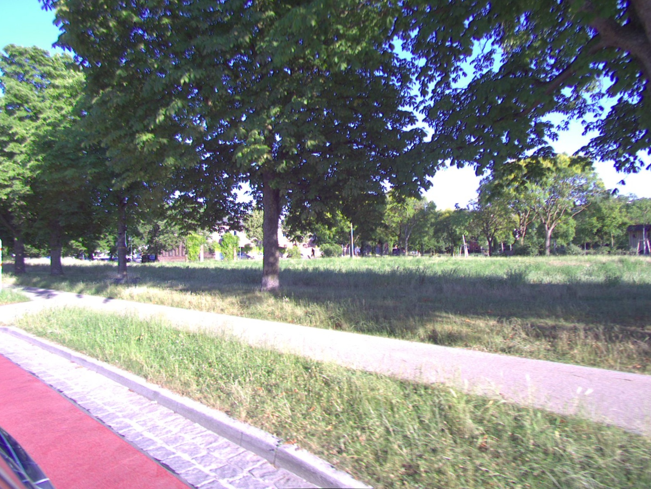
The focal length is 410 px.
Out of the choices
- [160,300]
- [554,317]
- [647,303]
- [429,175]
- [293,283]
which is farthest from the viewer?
[293,283]

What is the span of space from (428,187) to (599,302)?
13.8ft

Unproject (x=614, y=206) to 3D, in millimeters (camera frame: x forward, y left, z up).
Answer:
(49973, -35818, 4533)

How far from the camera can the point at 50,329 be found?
809 centimetres

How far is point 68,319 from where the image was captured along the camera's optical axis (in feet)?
28.7

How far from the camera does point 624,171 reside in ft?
39.7

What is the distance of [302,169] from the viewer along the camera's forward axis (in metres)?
12.6

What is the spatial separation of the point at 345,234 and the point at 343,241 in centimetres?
276

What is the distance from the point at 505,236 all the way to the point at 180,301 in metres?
43.4

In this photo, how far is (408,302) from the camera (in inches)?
361

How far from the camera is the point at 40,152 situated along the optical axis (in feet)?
56.7

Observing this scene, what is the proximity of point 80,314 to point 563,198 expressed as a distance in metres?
40.5

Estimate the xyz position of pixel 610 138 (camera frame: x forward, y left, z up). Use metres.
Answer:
(11.71, -8.30, 3.00)

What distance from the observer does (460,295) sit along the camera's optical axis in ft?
35.7

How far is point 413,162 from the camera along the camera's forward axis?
960 cm

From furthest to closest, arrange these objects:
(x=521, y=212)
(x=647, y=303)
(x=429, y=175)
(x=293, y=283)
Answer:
(x=521, y=212)
(x=293, y=283)
(x=429, y=175)
(x=647, y=303)

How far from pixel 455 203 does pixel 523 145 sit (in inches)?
1385

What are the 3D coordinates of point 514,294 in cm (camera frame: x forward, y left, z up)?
(1048, -491, -127)

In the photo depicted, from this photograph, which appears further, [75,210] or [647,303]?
[75,210]

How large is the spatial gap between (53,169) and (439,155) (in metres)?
17.4

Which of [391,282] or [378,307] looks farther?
[391,282]

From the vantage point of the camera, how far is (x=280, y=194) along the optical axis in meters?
10.6

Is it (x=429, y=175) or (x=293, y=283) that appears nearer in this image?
(x=429, y=175)
